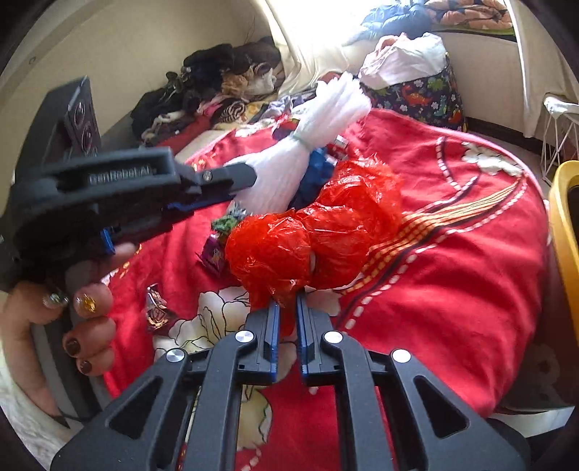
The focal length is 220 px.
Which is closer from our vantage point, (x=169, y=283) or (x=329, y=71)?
(x=169, y=283)

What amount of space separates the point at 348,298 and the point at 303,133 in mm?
123

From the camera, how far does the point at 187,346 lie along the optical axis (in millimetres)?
149

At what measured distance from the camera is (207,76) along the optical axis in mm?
1220

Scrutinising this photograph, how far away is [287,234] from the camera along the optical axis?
11.0cm

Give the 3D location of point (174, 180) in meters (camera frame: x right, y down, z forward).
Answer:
(-0.052, -0.026, 0.089)

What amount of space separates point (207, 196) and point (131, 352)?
0.195m

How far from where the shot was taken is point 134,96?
1.446 m

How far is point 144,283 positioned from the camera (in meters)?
0.244

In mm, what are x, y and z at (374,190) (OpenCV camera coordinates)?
(56, -31, 134)

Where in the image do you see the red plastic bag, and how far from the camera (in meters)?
(304, 237), 0.112 meters

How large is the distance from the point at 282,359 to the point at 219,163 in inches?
17.42

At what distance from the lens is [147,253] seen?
29.3 cm

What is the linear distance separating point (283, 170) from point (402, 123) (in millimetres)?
180

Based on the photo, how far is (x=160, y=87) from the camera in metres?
1.536

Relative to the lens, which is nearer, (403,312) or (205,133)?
(403,312)

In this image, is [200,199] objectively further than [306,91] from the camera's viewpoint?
No

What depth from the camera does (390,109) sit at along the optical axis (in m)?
0.885
